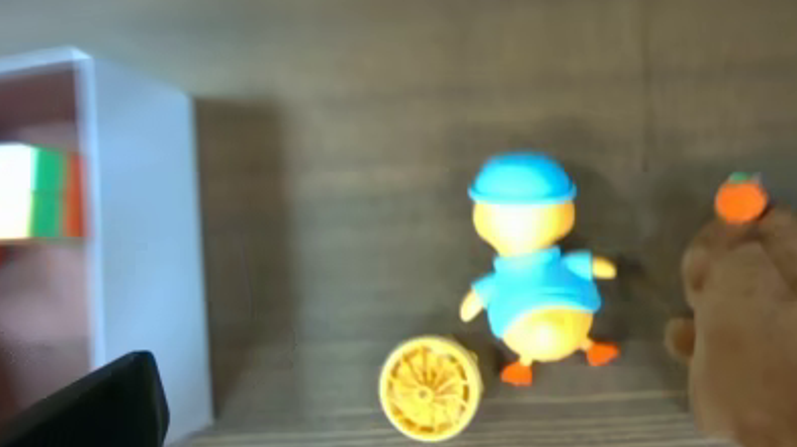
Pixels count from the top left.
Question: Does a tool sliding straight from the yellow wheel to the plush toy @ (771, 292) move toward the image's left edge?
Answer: no

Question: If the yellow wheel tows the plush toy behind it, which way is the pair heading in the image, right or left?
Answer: left

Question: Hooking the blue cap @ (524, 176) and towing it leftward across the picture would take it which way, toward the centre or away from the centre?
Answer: toward the centre

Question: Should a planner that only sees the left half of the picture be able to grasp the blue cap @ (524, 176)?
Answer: no

